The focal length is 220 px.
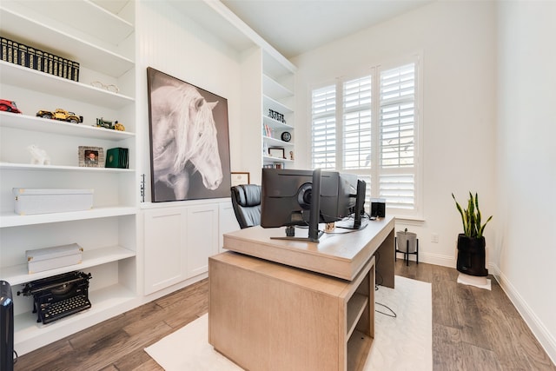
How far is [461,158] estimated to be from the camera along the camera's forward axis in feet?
9.16

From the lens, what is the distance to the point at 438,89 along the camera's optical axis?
9.55ft

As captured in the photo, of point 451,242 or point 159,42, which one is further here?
point 451,242

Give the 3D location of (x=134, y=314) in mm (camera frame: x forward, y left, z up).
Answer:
(1907, 1229, -1107)

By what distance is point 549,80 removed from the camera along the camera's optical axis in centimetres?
155

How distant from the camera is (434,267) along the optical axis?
2.88 meters

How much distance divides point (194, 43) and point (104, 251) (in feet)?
8.27

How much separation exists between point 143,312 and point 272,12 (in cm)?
378

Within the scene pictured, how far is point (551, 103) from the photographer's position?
1.51 metres

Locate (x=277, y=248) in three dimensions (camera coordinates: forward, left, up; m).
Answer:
(1.25, 0.00, -0.36)

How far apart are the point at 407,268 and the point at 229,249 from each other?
252cm

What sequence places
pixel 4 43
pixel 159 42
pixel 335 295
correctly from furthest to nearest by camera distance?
1. pixel 159 42
2. pixel 4 43
3. pixel 335 295

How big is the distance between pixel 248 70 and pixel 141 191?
90.9 inches

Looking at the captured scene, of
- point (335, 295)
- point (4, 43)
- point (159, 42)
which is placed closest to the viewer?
point (335, 295)

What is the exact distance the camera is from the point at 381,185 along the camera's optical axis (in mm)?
3279

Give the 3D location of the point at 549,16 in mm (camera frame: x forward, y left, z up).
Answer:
(1545, -1880, 1173)

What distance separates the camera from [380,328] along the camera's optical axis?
1685mm

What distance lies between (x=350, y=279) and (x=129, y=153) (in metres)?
2.15

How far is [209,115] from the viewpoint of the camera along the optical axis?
2.83 metres

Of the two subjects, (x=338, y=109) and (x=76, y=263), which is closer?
(x=76, y=263)

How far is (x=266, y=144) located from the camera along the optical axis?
12.3 ft

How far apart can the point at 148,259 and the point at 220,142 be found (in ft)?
5.23
